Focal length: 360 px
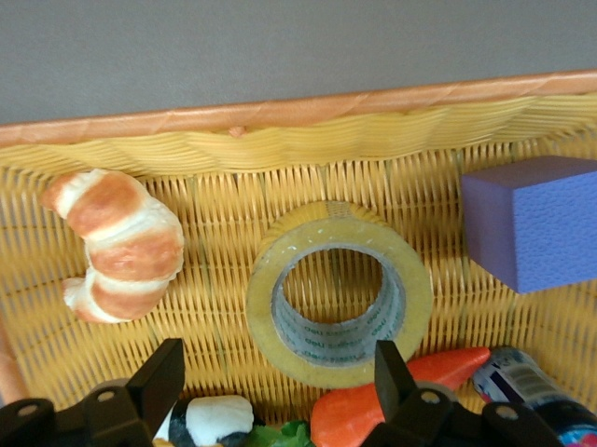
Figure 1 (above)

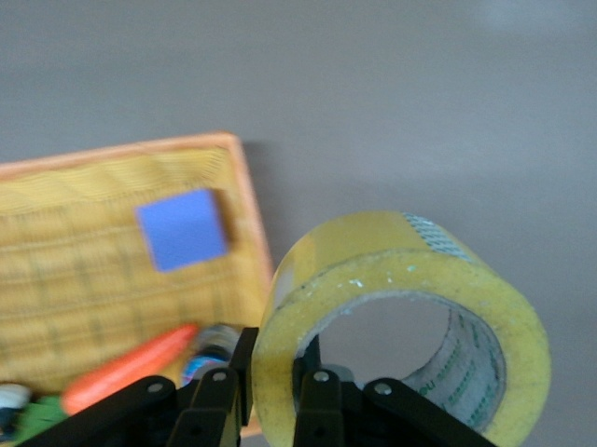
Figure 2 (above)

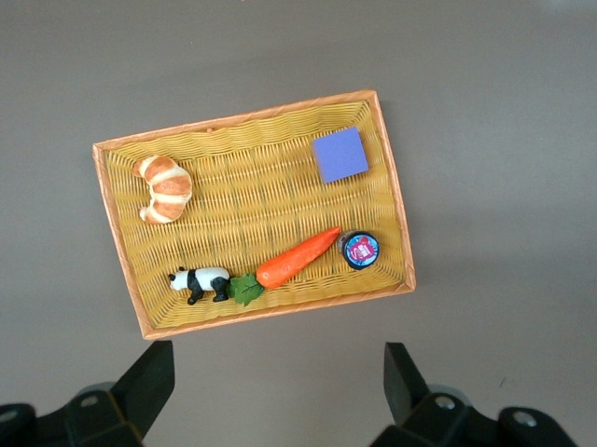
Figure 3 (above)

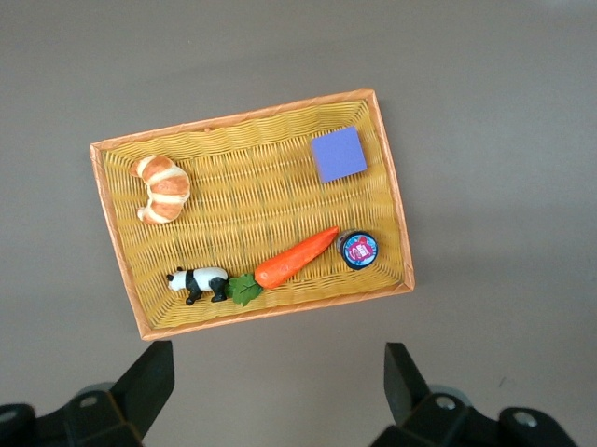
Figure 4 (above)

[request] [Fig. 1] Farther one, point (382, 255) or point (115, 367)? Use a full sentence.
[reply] In terms of distance to the camera, between point (382, 255) and point (115, 367) the larger belongs to point (115, 367).
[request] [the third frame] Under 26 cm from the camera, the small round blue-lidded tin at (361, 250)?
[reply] nope
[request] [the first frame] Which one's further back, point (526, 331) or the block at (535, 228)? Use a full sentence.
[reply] Of point (526, 331) and the block at (535, 228), the camera is farther from point (526, 331).
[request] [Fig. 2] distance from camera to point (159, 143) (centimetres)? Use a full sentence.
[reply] From where the picture was taken, point (159, 143) is about 30.7 cm away.
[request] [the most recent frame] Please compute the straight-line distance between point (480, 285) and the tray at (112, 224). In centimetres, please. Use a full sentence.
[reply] A string stretched from point (480, 285) to the tray at (112, 224) would measure 55.5 cm.
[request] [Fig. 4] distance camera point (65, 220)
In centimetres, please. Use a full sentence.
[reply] The camera sees point (65, 220) at a depth of 55.4 cm.
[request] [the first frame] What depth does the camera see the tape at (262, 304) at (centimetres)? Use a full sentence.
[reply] The estimated depth of the tape at (262, 304) from the camera is 21.1 cm.
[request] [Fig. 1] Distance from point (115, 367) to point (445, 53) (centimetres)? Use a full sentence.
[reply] Point (445, 53) and point (115, 367) sit about 32.0 cm from each other.
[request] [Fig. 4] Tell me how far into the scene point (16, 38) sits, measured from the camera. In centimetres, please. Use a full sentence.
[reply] From where the picture was taken, point (16, 38) is about 53.1 cm away.
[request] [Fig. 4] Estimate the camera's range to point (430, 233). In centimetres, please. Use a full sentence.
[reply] Point (430, 233) has a depth from the camera of 55.8 cm.
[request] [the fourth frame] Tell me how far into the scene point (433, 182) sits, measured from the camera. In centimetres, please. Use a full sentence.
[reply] The scene depth at point (433, 182) is 55.2 cm.
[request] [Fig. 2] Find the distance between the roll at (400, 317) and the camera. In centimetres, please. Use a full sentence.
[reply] In camera coordinates, the roll at (400, 317) has a depth of 41.9 cm.
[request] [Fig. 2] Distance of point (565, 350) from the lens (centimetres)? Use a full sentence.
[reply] The camera sees point (565, 350) at a depth of 45.2 cm.
